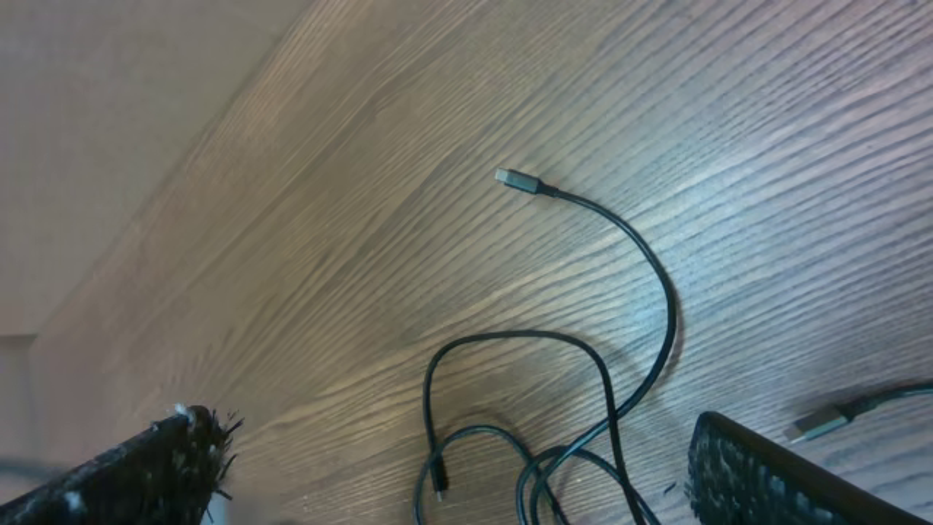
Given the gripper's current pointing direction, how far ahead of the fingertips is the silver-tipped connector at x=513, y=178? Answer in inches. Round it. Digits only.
11
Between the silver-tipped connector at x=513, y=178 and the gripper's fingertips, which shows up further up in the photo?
The silver-tipped connector at x=513, y=178
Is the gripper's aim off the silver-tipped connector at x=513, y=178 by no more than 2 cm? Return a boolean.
False
